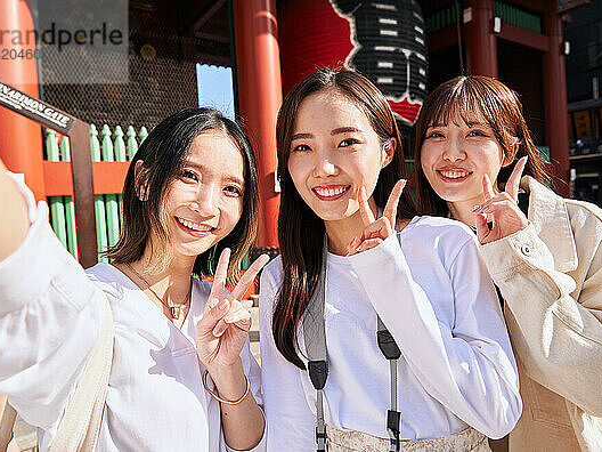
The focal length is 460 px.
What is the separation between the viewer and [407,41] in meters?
6.90

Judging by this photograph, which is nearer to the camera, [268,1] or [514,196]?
[514,196]

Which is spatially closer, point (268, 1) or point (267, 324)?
point (267, 324)

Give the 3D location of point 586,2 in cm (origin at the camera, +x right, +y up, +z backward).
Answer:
(619, 483, -997)

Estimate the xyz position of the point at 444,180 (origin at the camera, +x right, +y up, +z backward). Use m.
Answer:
(0.63, 0.20, -2.01)

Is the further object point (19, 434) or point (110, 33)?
point (110, 33)

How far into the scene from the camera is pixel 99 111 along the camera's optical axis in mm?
7523

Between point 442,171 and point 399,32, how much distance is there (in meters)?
5.52

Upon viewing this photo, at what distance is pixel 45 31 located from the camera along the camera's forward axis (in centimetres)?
723

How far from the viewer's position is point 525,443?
1.64m

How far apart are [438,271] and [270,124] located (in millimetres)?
5089

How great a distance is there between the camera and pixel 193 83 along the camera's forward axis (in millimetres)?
8498

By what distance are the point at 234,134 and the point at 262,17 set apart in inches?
197

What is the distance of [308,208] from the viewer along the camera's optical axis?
181 centimetres

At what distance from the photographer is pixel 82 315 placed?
0.93 metres

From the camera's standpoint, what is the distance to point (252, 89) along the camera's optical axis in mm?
6169

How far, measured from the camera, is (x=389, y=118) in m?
1.69

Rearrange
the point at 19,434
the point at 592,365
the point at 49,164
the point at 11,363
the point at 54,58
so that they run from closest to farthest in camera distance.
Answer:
the point at 11,363 → the point at 592,365 → the point at 19,434 → the point at 49,164 → the point at 54,58

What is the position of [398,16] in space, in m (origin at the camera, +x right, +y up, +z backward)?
(1.45, 3.12, -6.84)

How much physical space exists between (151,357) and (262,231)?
482 centimetres

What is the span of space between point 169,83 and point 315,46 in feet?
9.68

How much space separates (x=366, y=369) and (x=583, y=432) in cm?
73

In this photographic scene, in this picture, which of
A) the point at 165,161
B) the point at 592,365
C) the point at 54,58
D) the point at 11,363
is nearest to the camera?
the point at 11,363
